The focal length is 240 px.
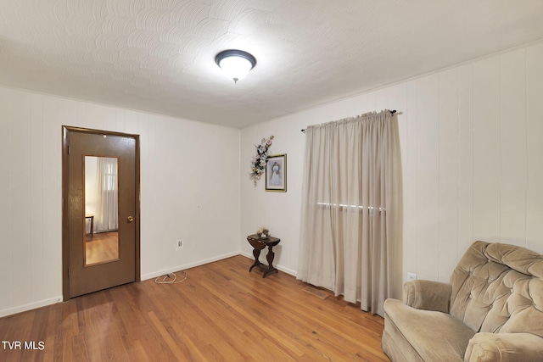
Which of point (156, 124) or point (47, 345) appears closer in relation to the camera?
point (47, 345)

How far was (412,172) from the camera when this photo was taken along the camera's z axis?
2477 millimetres

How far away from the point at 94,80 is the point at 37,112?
1.03 metres

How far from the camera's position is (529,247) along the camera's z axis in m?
1.84

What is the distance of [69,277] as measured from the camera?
297cm

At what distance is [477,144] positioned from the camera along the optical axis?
2.07 metres

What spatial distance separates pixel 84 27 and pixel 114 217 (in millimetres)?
2518

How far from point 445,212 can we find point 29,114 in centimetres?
465

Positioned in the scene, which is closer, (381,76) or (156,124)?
(381,76)

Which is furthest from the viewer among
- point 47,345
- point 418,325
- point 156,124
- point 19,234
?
point 156,124

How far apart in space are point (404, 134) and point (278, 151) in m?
1.93

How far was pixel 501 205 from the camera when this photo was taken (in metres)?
1.96

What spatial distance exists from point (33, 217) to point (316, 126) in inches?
144

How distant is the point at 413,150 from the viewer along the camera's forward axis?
2.46m

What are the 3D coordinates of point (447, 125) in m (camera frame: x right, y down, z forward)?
(1.67, -0.52, 2.23)

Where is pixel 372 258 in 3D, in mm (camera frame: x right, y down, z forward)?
(1132, 869, 2650)

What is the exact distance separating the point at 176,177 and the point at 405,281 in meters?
3.52

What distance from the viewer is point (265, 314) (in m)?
2.64

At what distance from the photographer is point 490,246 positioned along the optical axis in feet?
6.11

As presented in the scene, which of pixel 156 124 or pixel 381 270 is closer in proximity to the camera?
pixel 381 270

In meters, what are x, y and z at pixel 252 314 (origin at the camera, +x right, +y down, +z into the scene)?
(-0.21, 1.50, 2.63)

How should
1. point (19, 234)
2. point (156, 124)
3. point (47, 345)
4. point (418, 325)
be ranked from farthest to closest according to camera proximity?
point (156, 124) → point (19, 234) → point (47, 345) → point (418, 325)

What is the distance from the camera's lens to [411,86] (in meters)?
2.47
